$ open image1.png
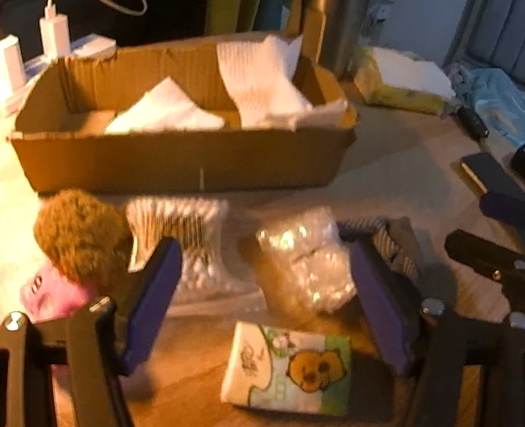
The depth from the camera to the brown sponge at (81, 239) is 15 centimetres.
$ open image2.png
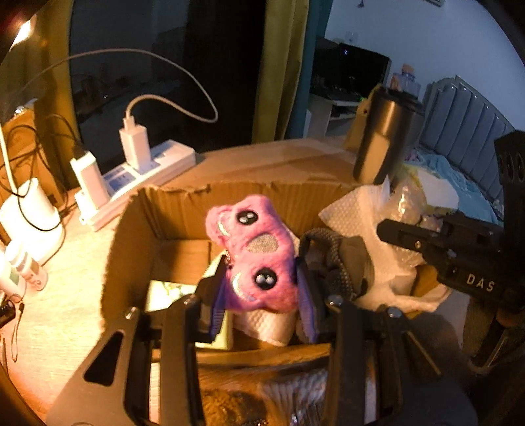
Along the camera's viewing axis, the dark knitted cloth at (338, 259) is 16 centimetres out.
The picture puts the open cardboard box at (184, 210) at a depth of 17 centimetres.
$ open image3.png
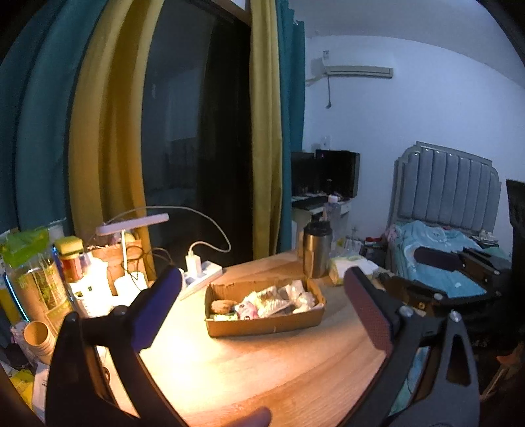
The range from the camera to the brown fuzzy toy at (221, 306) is 40 centimetres.
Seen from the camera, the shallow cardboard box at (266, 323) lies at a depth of 37 centimetres.
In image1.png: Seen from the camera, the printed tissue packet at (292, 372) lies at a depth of 14 centimetres.
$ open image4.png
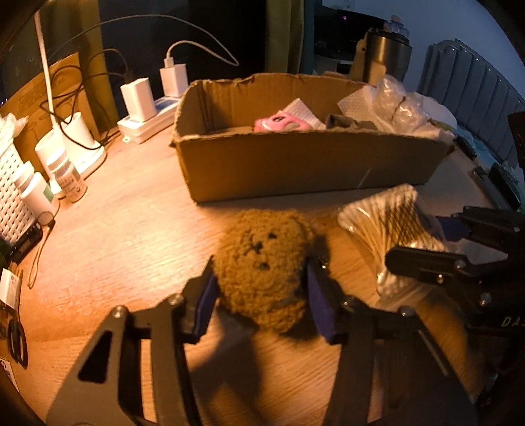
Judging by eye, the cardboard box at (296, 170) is 14 centimetres from the camera.
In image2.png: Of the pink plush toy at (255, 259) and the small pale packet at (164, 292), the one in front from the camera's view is the pink plush toy.
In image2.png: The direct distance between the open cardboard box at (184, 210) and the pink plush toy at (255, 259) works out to 10 centimetres.
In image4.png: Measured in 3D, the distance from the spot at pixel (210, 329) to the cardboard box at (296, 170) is 12 centimetres.
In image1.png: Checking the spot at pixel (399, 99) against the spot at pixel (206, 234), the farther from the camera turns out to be the spot at pixel (399, 99).
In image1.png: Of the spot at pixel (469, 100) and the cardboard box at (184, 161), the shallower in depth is the cardboard box at (184, 161).
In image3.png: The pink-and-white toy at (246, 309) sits 42 centimetres from the camera.
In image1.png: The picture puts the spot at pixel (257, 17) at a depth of 89 centimetres.
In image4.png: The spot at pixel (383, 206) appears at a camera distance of 12 centimetres.
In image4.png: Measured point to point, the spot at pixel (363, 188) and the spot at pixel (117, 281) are 22 centimetres apart.
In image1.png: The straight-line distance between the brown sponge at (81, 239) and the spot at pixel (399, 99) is 38 centimetres.
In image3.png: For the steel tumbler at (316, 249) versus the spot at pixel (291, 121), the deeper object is the spot at pixel (291, 121).
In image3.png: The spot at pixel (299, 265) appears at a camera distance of 68 centimetres.
